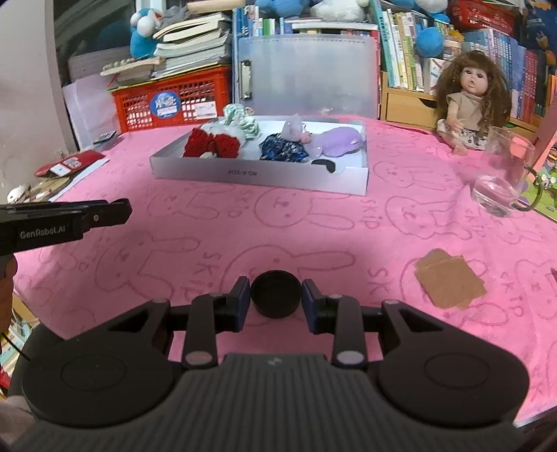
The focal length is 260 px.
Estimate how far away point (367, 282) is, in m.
0.190
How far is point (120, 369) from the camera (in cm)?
4.6
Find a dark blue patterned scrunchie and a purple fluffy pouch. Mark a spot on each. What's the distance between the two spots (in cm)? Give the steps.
Dark blue patterned scrunchie: at (277, 150), depth: about 35.0 cm
Purple fluffy pouch: at (337, 142), depth: about 36.8 cm
Gap in the image plane: about 9.2 cm
Depth gap = 36.8 - 35.0 = 1.8 cm
Distance = sqrt(gap in the image plane^2 + depth gap^2) = sqrt(9.2^2 + 1.8^2) = 9.4 cm
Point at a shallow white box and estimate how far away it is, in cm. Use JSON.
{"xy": [348, 178], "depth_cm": 27.8}
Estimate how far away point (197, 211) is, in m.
0.283
